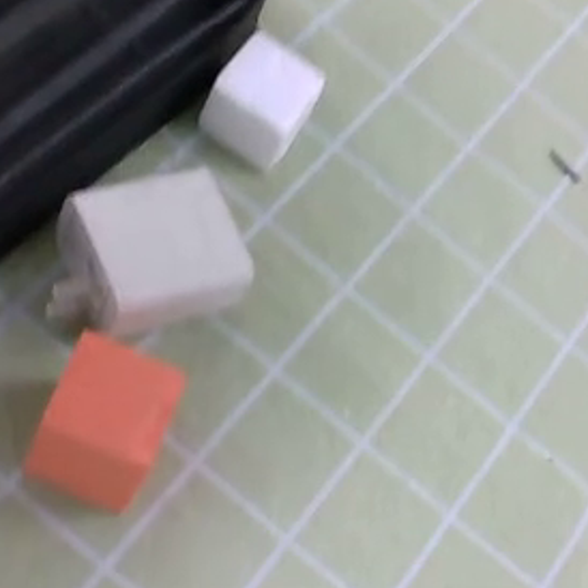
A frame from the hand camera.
How much is the width of the orange cube in m? Return JSON. Answer: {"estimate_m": 0.036}
Tell me how far into the scene the orange cube sits, measured from the camera. Answer in m. Return JSON. Answer: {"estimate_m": 0.392}
What does the orange cube measure lengthwise in m? Return JSON. Answer: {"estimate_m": 0.051}
